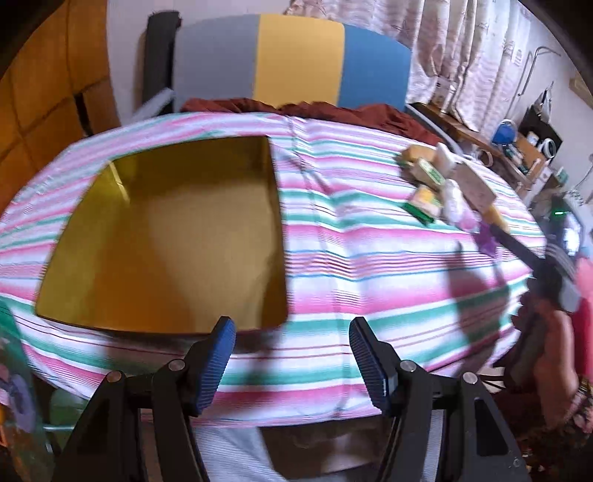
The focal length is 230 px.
The surface at (131, 184) sits 29.6 cm from the camera.
The surface at (386, 174) sits 36.8 cm from the camera.
The surface at (315, 182) sits 31.7 cm from the camera.
The surface at (139, 261) sits 22.3 cm from the camera.
The surface at (278, 88) sits 77.7 cm from the camera.
The surface at (195, 355) sits 7.9 cm from the camera.
